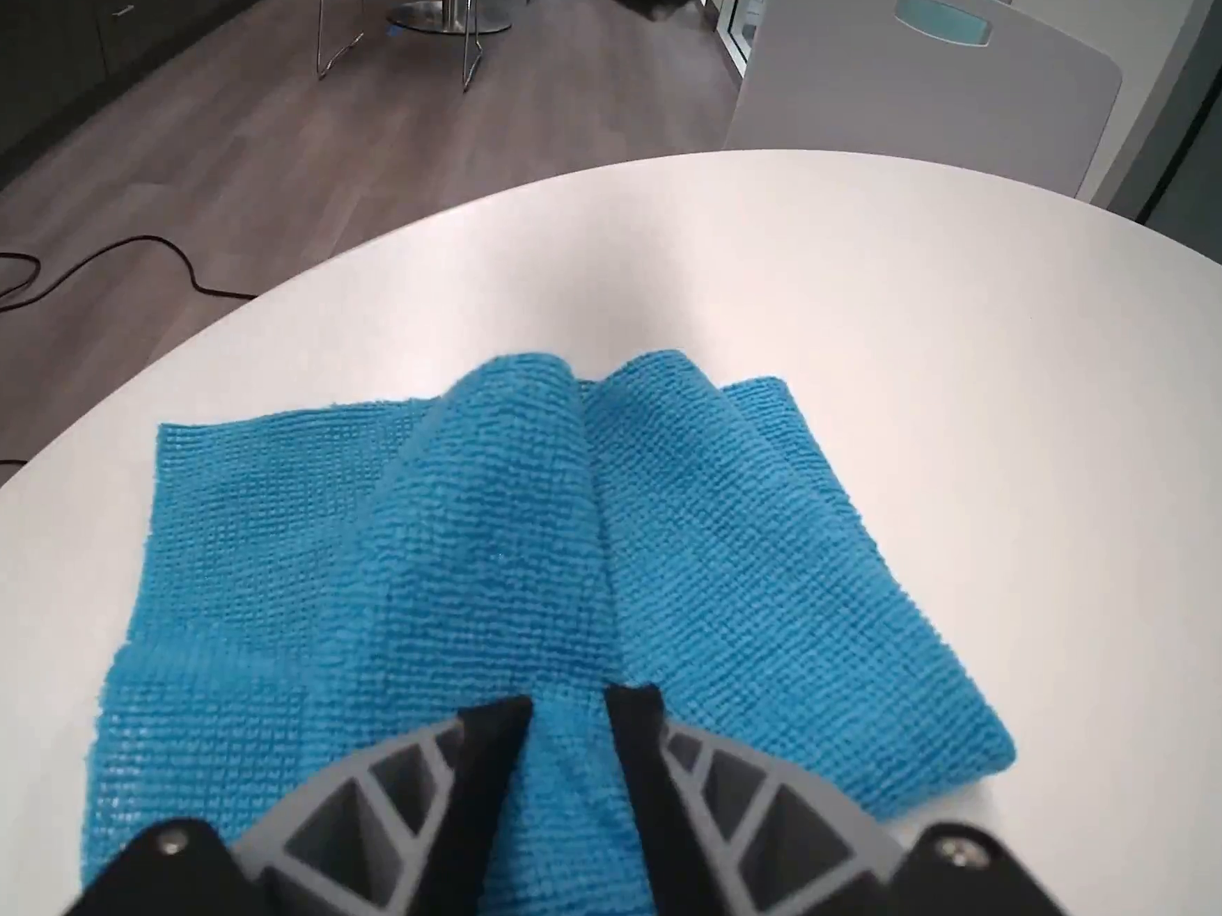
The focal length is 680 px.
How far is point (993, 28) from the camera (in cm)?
65.1
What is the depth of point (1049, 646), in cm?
15.1
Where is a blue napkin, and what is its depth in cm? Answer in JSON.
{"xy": [361, 570], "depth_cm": 11.4}
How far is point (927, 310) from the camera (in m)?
0.24
